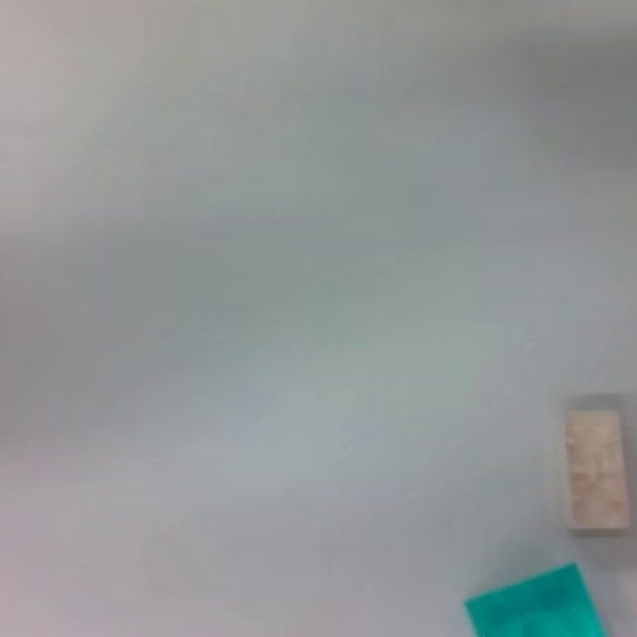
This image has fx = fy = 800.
Prompt: Someone sharing the camera's viewpoint is told to glance toward the beige block at [595, 436]. With 12 o'clock straight ahead, should they glance nearer 3 o'clock or 9 o'clock?
Response: 3 o'clock

Prompt: Ranked by vertical place in the image, with rank 1 nearest the top edge, which of the teal block at [549, 604] or the beige block at [595, 436] has the higher-numbered rank?
Response: the teal block

